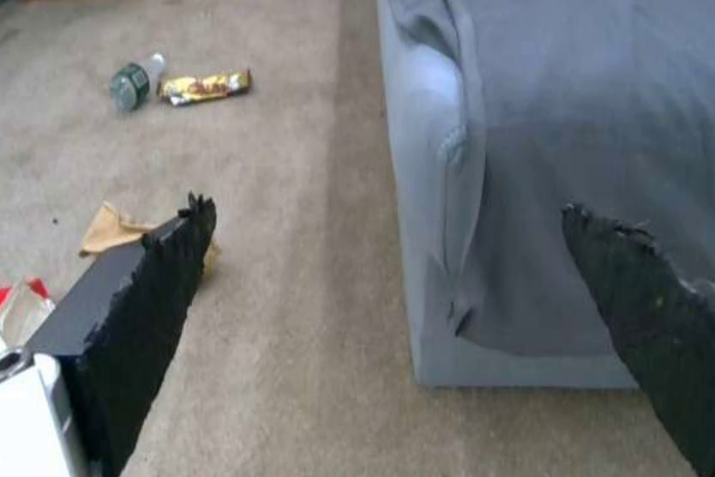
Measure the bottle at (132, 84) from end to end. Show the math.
Actual size ≈ 15.7 cm
Endpoints: (113, 101), (164, 59)
Size in the image = √((164 - 113)² + (101 - 59)²) = 66 px
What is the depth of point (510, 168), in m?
0.272
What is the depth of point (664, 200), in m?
0.285
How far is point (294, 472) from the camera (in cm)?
44.5
